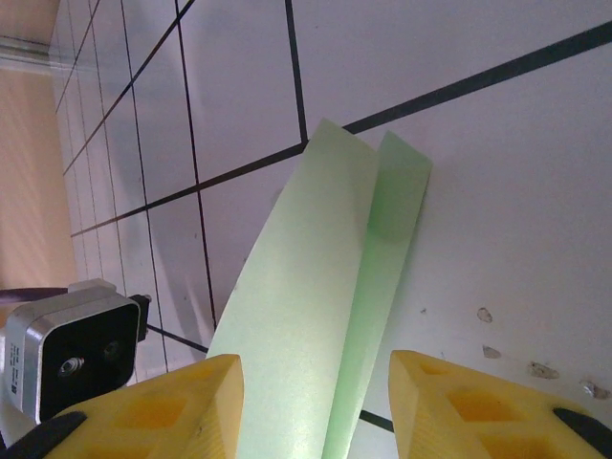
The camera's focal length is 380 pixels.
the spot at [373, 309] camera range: 11.7 centimetres
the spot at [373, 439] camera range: 13.3 centimetres
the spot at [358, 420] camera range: 13.7 centimetres
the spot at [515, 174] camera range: 8.8 centimetres
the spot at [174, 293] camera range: 27.1 centimetres
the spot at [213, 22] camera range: 18.8 centimetres
